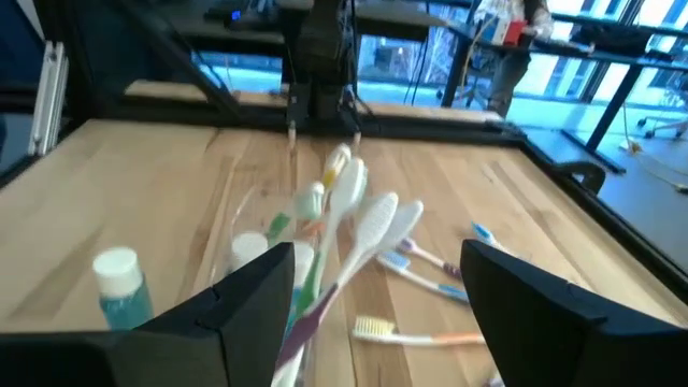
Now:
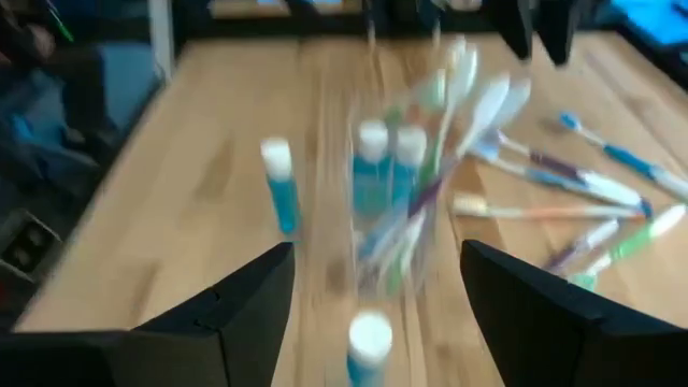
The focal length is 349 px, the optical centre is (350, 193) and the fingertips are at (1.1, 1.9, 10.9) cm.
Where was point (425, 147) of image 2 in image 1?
[309, 268]
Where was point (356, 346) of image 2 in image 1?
out of view
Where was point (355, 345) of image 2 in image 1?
out of view
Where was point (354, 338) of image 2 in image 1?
out of view
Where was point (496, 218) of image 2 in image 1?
[403, 345]
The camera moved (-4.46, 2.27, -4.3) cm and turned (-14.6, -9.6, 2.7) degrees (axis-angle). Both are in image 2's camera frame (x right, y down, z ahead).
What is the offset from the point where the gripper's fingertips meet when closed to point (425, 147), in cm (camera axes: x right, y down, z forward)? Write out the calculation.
Same point in image 1: (309, 268)
Lens distortion: small
Without the rotation = (309, 268) rotated by (14.6, 9.6, -2.7) degrees = (370, 178)
Disparity in x = 370 − 425 = -55 px
Pixels from centre = 370 − 350 = 20 px
Depth = (focal length × move right − pixels from centre × move ahead) / disparity = (349 × (-4.46) − 20 × (-4.3)) / (-55) = (-1556.54 − (-86)) / (-55) = -1470.54 / (-55) = 26.7 cm
Right of the camera = (x − centre x) × depth / focal length = (425 − 350) × 26.7 / 349 = 5.7 cm
Down from the camera = (y − centre y) × depth / focal length = (147 − 193) × 26.7 / 349 = -3.5 cm
From the fingertips = (right, down, depth) − fingertips = (5.7, -3.5, 26.7) − (1.1, 1.9, 10.9) = (4.6, -5.4, 15.8) cm
Between the fingers? no
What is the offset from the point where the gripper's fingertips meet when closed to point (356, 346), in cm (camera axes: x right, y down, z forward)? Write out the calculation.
Same point in image 1: out of view, so can't triangulate
Depth by eye ≈ 17.1 cm
Right of the camera = (x − centre x) × depth / focal length = (356 − 350) × 17.1 / 349 = 0.3 cm
Down from the camera = (y − centre y) × depth / focal length = (346 − 193) × 17.1 / 349 = 7.5 cm
From the fingertips = (right, down, depth) − fingertips = (0.3, 7.5, 17.1) − (1.1, 1.9, 10.9) = (-0.8, 5.6, 6.2) cm
Between the fingers? no
